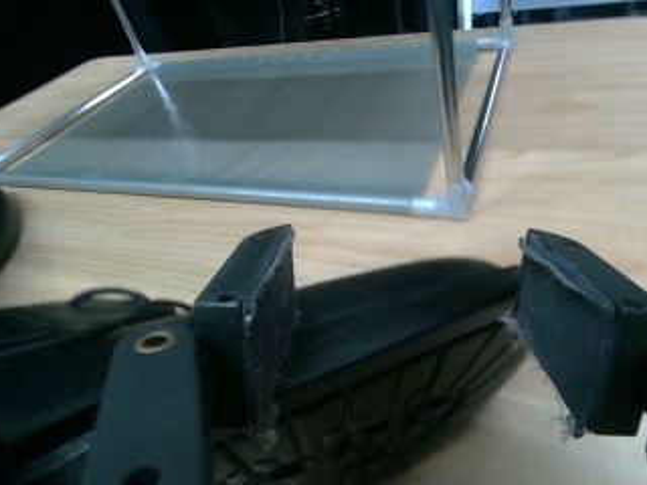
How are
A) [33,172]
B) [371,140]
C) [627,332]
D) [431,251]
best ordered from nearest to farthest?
[627,332] → [431,251] → [371,140] → [33,172]

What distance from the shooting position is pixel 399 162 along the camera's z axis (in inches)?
12.63

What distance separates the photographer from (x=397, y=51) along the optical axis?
0.481 m

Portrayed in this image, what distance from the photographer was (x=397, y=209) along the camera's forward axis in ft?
0.913

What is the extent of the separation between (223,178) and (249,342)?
1.009ft

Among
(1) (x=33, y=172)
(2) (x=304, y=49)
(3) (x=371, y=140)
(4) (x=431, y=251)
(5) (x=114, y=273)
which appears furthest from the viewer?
(2) (x=304, y=49)

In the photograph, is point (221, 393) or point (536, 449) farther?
point (536, 449)

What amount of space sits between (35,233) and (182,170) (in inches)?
4.84

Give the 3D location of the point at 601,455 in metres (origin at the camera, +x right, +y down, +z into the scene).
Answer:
(0.104, 0.080, 0.154)

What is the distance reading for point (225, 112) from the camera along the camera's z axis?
0.462 metres

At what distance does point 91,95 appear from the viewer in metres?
0.601

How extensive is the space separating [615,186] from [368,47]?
34.4 centimetres

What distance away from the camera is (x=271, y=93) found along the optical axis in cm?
47.0

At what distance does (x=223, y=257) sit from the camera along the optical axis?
29.0 cm

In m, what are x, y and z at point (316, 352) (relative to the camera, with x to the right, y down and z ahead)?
(-0.001, 0.022, 0.089)

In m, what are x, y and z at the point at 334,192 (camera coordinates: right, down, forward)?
(0.008, -0.034, 0.302)

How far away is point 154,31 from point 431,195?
1480 mm

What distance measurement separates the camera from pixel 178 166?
15.63 inches

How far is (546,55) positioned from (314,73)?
0.778 ft

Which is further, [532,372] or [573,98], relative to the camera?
[573,98]

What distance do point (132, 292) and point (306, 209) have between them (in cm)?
12.2

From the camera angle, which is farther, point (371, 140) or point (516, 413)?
point (371, 140)

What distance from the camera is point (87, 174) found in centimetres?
42.6
